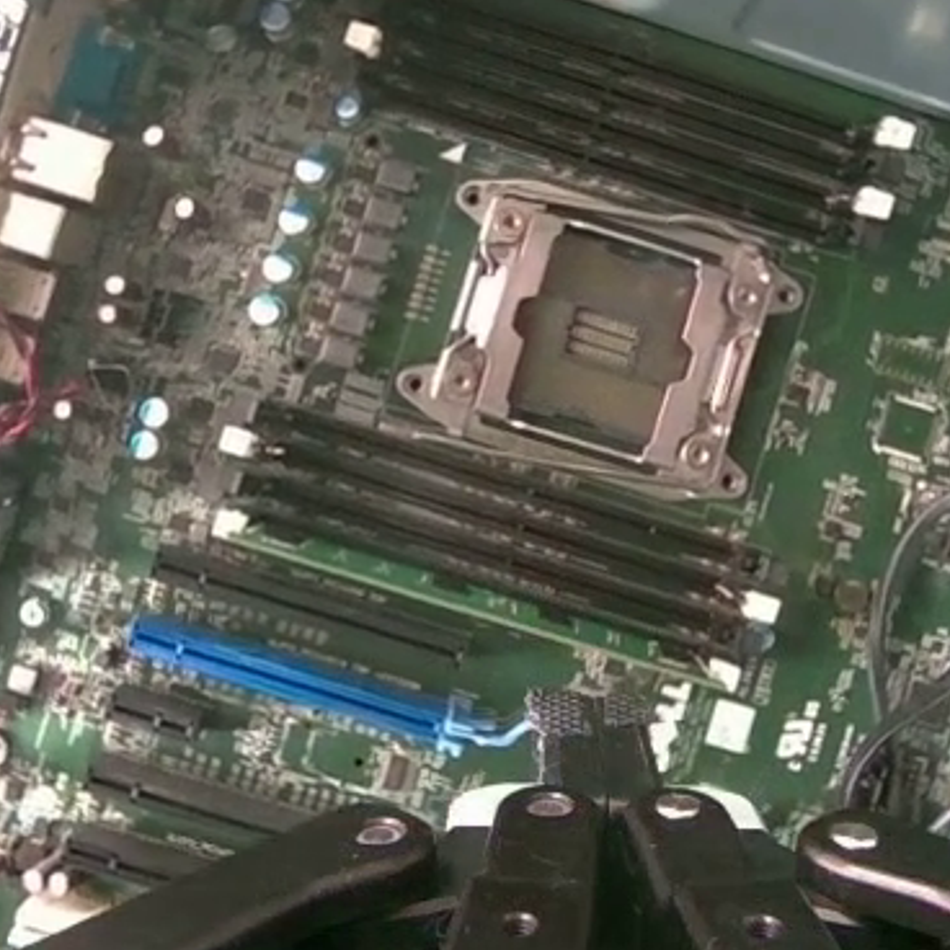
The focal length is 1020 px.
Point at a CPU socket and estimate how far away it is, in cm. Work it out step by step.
Location: (610, 318)
Opposite edges: (460, 297), (747, 373)
Size in pixels = sqrt((747 - 460)^2 + (373 - 297)^2) = 297 px
Real size: about 8.4 cm
Distance = focal length * real size / size in pixels = 1020 * 8.4 / 297 = 28.8 cm
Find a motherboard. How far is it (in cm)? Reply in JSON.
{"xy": [525, 339], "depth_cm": 28.8}
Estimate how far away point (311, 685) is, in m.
0.280
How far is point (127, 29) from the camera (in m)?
0.288
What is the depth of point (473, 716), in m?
0.283
